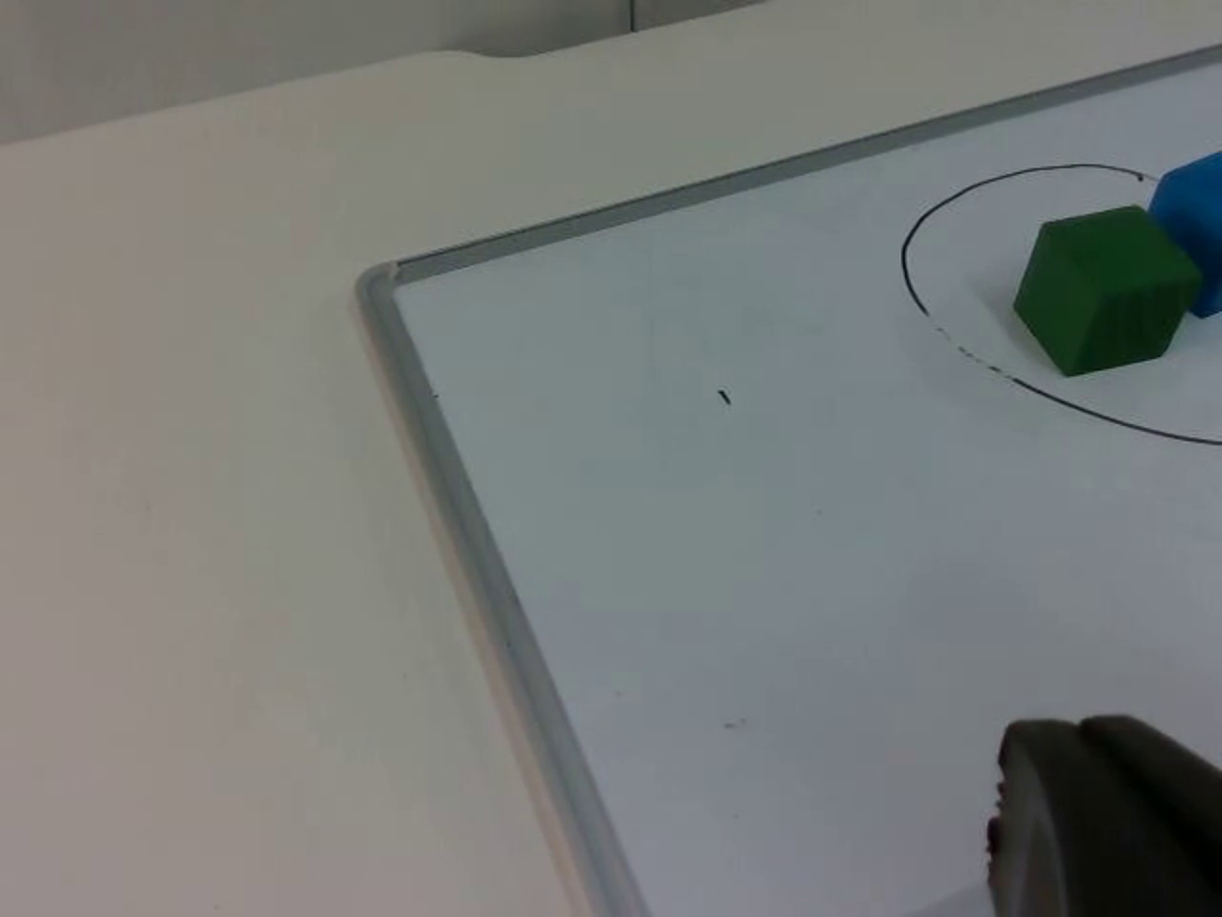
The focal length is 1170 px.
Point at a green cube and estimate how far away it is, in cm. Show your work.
Pixel: (1110, 287)
Opposite edges: (1092, 214), (1123, 363)
Size in pixels = sqrt((1123 - 1092)^2 + (363 - 214)^2) = 152 px
Real size: about 6.7 cm
Distance = focal length * real size / size in pixels = 1170 * 6.7 / 152 = 51.6 cm
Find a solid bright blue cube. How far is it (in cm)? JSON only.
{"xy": [1186, 205], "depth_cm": 53.1}
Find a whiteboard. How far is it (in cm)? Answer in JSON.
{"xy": [799, 530], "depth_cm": 47.5}
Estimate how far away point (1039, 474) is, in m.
0.492
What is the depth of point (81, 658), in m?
0.443
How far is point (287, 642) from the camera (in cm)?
44.6
